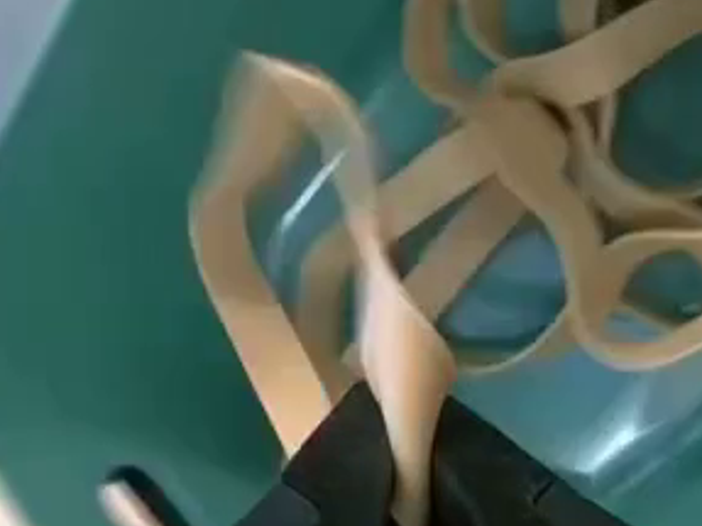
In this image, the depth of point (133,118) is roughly 7.9 inches.
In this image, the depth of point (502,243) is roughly 9.4 inches.
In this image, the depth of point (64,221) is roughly 8.2 inches.
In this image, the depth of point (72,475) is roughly 8.1 inches.
